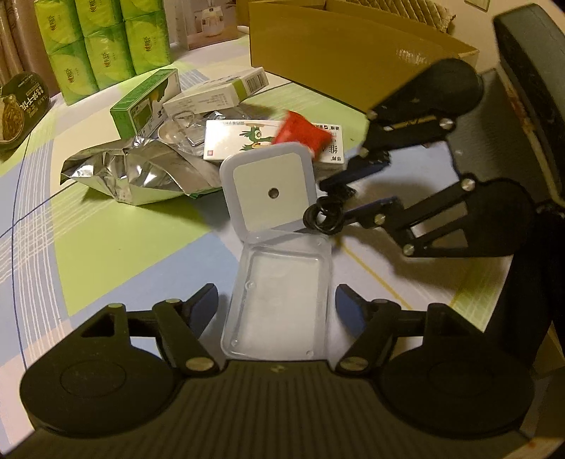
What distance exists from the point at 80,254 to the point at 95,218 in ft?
0.137

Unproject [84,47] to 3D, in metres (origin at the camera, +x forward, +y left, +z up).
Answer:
(0.302, 0.360, 0.332)

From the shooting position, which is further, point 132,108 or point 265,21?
point 265,21

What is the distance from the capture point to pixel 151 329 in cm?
8.1

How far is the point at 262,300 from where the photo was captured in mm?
174

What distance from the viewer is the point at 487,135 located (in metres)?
0.115

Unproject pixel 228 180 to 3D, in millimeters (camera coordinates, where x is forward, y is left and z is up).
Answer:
(171, 33, 30)

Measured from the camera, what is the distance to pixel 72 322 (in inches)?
5.95

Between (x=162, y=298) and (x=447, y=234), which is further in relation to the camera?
(x=162, y=298)

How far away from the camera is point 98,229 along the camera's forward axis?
0.674 feet

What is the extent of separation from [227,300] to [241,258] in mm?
33

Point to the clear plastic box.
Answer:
[282, 293]

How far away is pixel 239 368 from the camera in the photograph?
0.060 m

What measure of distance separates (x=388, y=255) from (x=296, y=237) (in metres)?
0.076

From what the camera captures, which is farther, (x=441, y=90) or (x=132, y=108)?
(x=132, y=108)

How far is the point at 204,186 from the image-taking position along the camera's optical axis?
0.572ft

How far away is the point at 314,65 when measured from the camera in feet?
1.062

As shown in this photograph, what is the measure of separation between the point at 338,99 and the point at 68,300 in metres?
0.396
